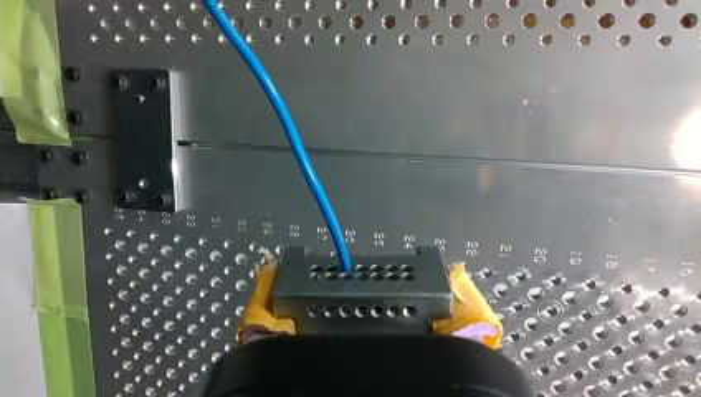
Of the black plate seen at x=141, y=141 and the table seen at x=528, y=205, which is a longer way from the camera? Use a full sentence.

Depth comparison of the black plate seen at x=141, y=141 and the table seen at x=528, y=205: the farther is the black plate.

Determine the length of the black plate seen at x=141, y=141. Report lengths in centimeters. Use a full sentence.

Tip to tip, the black plate seen at x=141, y=141 measures about 10 centimeters.

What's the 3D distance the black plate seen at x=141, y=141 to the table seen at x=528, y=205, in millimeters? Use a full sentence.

The straight-line distance between the black plate seen at x=141, y=141 and the table seen at x=528, y=205 is 266 millimeters.

